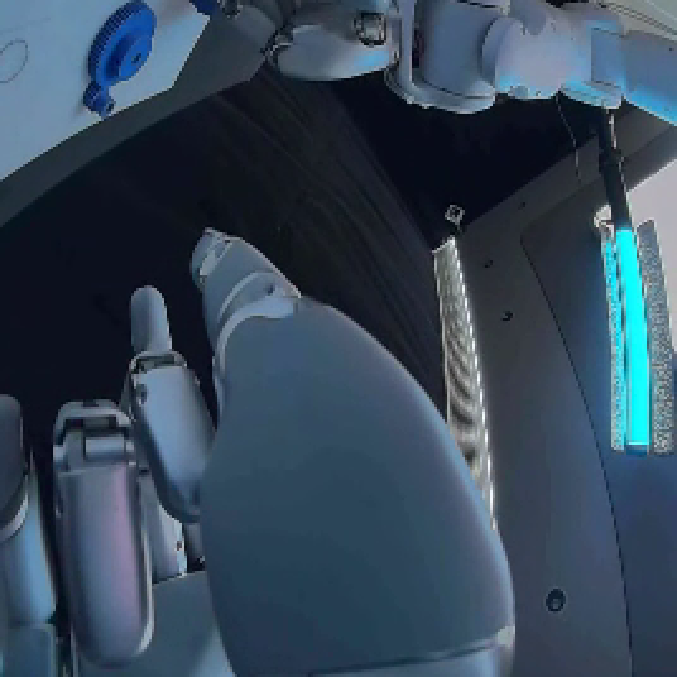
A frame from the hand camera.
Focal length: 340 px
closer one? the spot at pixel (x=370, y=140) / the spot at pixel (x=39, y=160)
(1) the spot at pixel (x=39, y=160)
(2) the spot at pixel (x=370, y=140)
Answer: 1
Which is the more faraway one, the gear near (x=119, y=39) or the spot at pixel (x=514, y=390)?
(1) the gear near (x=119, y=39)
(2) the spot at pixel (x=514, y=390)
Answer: 2
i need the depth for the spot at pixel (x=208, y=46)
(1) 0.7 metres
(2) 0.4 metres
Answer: 2
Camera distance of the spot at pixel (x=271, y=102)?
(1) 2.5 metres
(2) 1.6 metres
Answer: 2
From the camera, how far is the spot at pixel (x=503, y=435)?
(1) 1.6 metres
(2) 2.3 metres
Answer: 1
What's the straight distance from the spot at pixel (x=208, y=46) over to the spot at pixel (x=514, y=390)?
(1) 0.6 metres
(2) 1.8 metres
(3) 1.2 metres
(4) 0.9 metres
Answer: 2
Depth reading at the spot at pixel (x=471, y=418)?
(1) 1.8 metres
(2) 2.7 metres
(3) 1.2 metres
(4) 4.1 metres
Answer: 1
